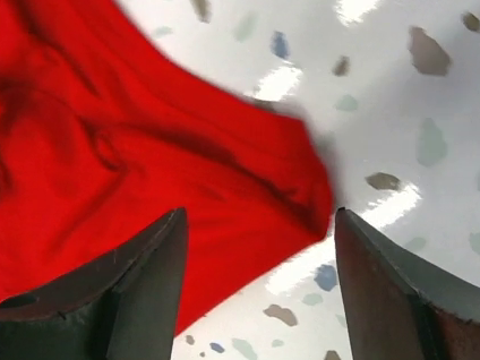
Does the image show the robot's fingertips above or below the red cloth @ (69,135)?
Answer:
below
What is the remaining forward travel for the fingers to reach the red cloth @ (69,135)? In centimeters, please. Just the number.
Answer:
8.7
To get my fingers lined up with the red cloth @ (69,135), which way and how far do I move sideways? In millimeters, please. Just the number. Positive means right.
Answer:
-106
